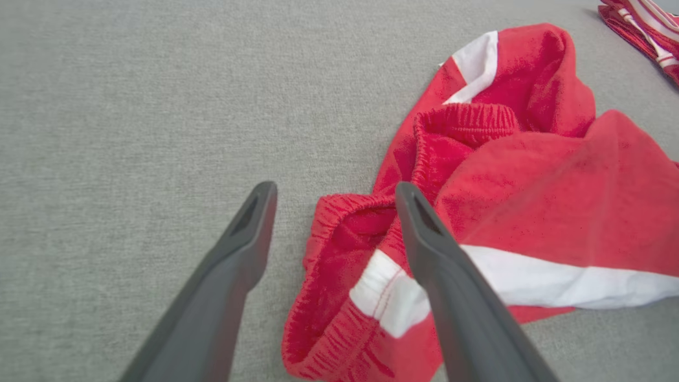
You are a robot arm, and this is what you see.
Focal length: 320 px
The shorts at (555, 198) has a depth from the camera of 16cm.
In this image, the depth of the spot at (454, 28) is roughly 30cm.
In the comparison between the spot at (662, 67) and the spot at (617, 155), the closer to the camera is the spot at (617, 155).
